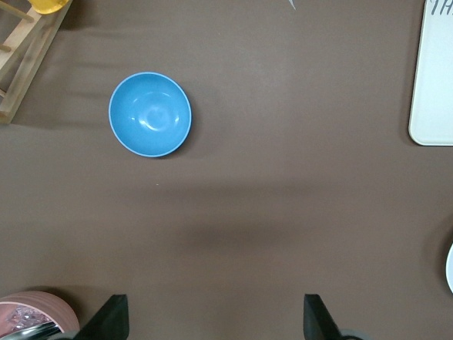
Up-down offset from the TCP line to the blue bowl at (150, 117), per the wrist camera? up: 0.154 m
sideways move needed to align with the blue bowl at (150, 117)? left: 0.140 m
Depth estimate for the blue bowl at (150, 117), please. roughly 0.523 m
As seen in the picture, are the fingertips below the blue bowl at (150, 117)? yes
